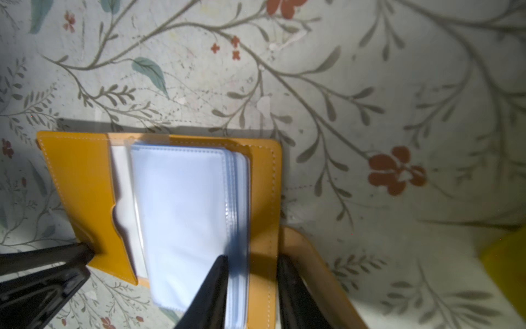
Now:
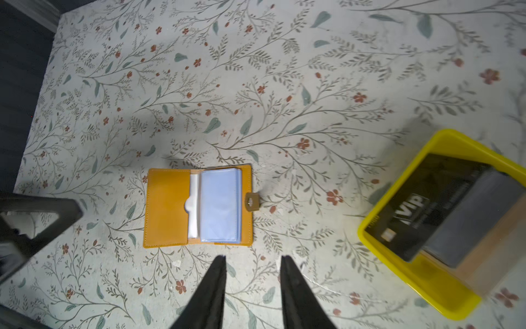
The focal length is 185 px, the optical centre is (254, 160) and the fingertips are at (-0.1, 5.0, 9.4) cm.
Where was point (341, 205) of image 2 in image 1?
[419, 195]
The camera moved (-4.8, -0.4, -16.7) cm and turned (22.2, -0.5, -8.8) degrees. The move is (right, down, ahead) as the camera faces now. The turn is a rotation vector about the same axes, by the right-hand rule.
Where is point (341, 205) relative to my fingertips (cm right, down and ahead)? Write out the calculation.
Match in image 1: (419, 195)
Lens distortion: small
Corrected for the turn = (419, 195) rotated by (-22.2, 0.5, 8.8) degrees = (441, 314)
Shift in y = 314 - 205 = 109 px
Pixels from centre = 314 - 160 = 154 px
Depth = (focal length · move down - pixels from centre · move ahead) / shift = (185 · (-0.4) - 154 · (-16.7)) / 109 = (-74 - (-2571.8)) / 109 = 2497.8 / 109 = 22.9 cm
Right of the camera ≈ 10.9 cm
Down from the camera ≈ 5.3 cm
From the fingertips = (right, down, depth) - fingertips = (10.9, 5.3, 22.9) - (-0.1, 5.0, 9.4) = (11.0, 0.3, 13.5) cm
Between the fingers? no
